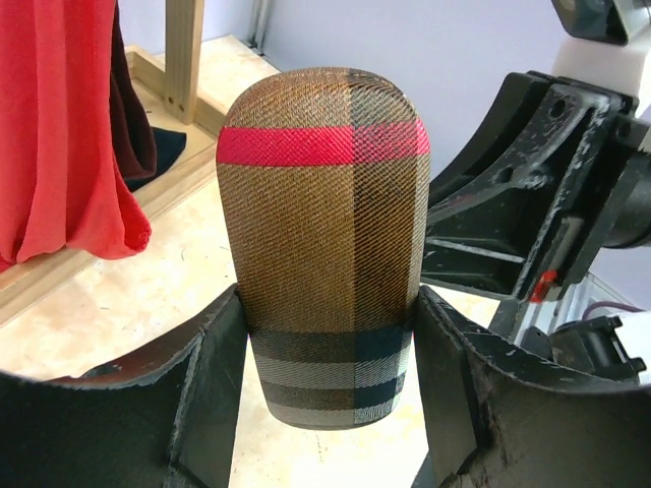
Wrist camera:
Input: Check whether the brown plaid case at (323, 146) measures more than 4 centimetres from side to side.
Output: yes
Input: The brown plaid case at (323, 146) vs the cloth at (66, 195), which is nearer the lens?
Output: brown plaid case
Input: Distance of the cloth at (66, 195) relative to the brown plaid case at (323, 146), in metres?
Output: 0.261
